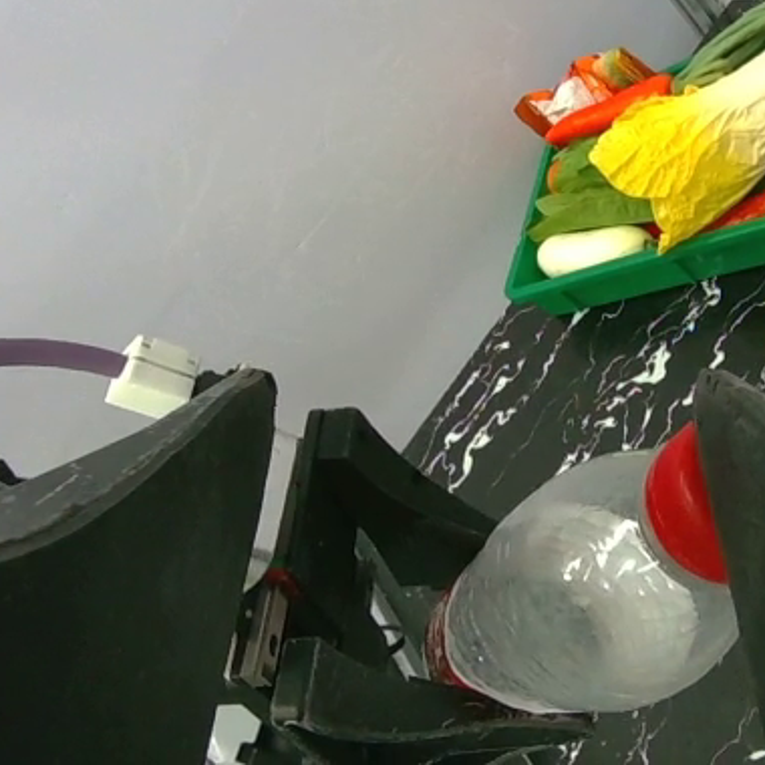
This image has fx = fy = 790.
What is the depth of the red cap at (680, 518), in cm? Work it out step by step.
Physical size ≈ 2.5 cm
Edge pixels: (664, 445), (693, 573)
Apparent size = √((693 - 664)² + (573 - 445)²) = 131 px
Distance = focal length · physical size / apparent size = 790 · 2.5 / 131 = 15.1 cm
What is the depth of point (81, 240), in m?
0.71
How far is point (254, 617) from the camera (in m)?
0.23
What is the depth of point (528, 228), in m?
0.81
